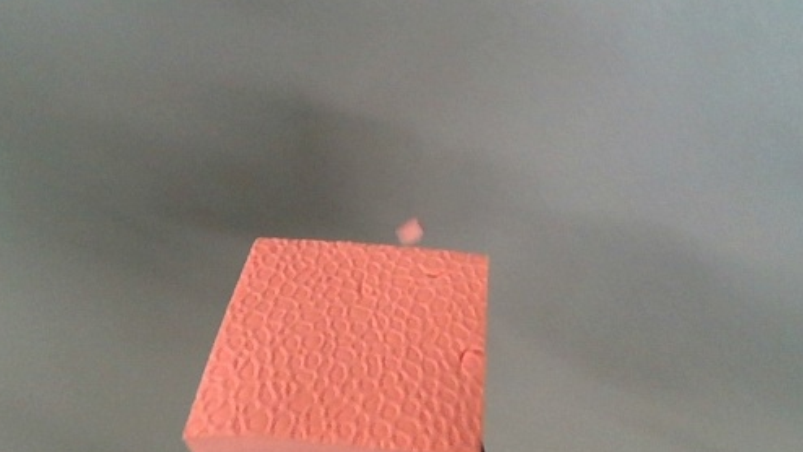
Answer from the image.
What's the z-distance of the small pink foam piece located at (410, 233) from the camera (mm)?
approximately 318mm
